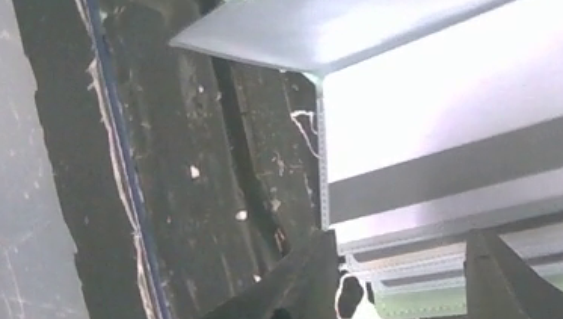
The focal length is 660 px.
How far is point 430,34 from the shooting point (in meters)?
0.179

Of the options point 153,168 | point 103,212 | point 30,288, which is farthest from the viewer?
point 30,288

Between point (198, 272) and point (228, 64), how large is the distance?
0.092 m

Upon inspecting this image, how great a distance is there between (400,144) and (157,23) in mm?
145

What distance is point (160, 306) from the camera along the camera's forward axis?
31.0 centimetres

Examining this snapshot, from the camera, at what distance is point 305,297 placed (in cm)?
11.5

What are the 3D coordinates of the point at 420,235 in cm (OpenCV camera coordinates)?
(3.7, 2.0, 17.2)

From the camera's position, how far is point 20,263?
38.3 cm

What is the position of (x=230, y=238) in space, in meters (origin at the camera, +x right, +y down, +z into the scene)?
(-0.020, 0.032, 0.279)

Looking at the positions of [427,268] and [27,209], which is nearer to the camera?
[427,268]

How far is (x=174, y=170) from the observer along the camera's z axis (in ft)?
0.964

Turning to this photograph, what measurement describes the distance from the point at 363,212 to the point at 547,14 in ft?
0.242

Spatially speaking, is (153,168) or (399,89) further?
(153,168)

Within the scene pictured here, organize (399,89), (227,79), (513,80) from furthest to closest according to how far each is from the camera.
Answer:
(227,79) → (399,89) → (513,80)

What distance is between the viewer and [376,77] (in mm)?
190

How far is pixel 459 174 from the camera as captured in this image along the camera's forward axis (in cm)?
16.6

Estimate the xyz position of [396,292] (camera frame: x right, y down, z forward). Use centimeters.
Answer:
(3.9, 4.5, 21.7)

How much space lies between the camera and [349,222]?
189 millimetres

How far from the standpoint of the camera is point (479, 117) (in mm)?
165

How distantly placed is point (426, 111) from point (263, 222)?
0.108 metres

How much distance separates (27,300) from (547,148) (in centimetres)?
31.6

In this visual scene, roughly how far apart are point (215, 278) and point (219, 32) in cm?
14.4

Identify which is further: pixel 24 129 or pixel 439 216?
pixel 24 129
